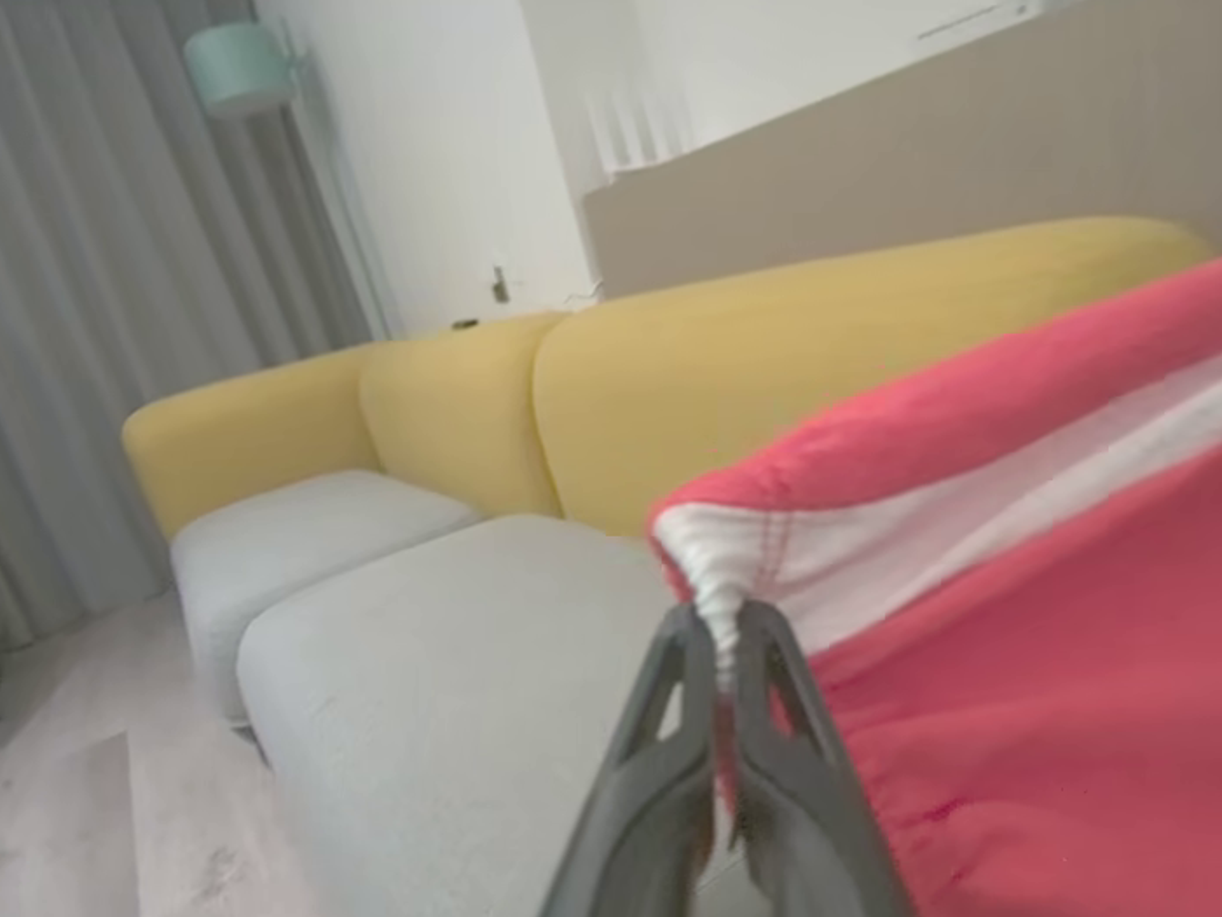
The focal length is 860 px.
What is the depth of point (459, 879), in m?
0.624
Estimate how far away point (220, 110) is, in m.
2.630
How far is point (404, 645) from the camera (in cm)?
103.0
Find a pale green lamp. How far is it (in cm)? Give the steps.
Location: (238, 67)
Edge pixels: (190, 80), (293, 58)
Span in the image = sqrt((293 - 190)^2 + (80 - 58)^2) = 105 px
Actual span ≈ 30.8 cm
Distance from the camera = focal length * actual span / span in the image = 860 * 30.8 / 105 = 252.3 cm
